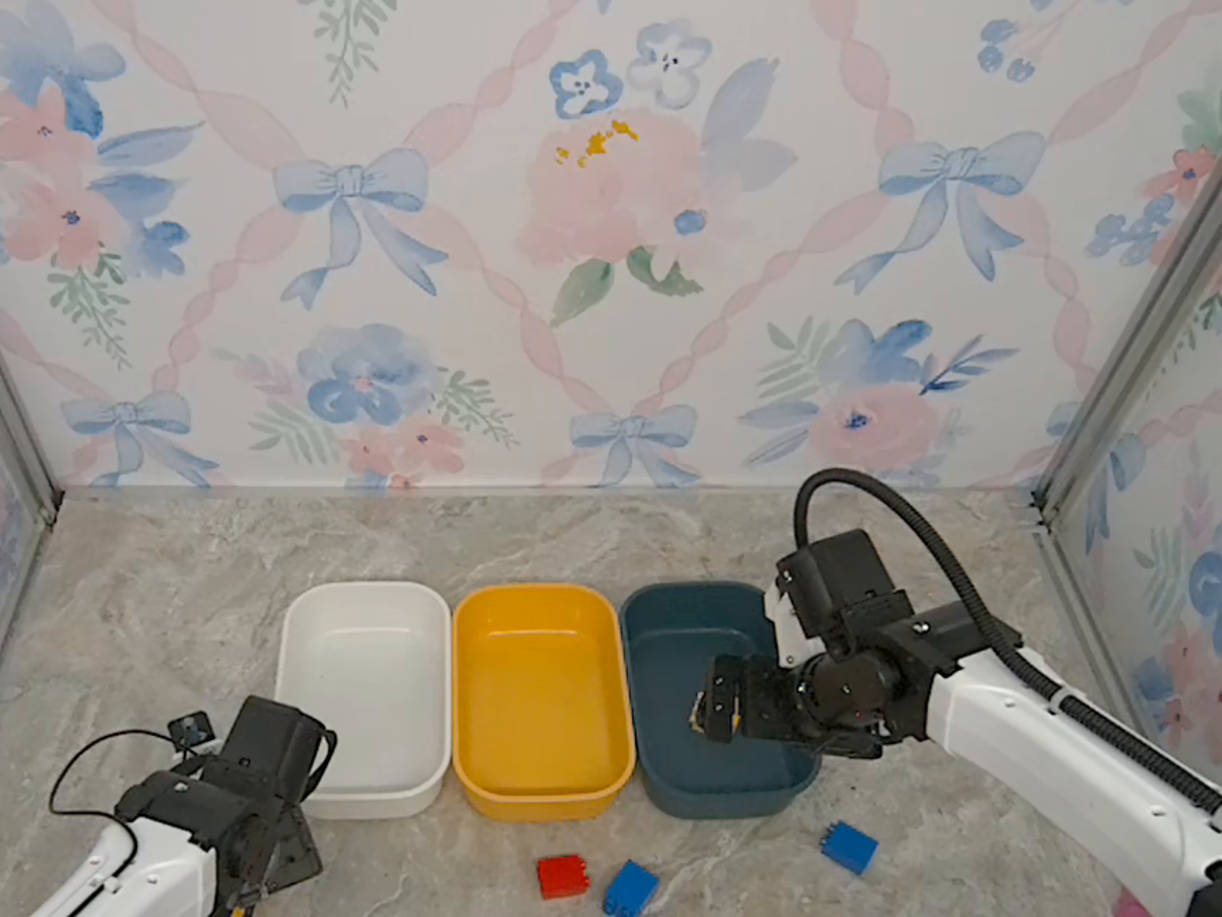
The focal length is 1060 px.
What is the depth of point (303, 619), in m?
1.051
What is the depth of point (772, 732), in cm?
78.9
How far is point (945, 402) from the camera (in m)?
1.166
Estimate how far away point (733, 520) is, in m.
1.216
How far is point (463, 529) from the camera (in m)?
1.208
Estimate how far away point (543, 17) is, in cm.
87.2
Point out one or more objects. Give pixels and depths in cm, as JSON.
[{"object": "yellow plastic container", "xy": [543, 682], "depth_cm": 106.4}, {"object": "small red lego brick", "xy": [560, 878], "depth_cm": 93.7}]
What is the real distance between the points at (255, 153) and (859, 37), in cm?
53.0
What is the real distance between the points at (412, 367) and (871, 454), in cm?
54.5
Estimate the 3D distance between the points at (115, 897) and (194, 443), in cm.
76.7
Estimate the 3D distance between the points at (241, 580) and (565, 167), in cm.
53.9
